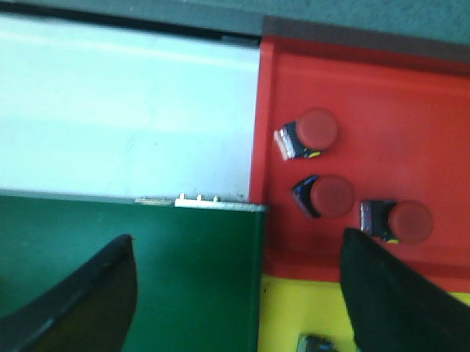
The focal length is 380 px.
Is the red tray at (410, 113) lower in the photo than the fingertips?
No.
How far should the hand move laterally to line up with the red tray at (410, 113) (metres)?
0.182 m to the right.
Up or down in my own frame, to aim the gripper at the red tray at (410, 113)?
Down.
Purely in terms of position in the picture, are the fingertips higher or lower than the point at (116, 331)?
Higher.
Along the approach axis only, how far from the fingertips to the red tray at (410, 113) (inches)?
About 12.1 in.
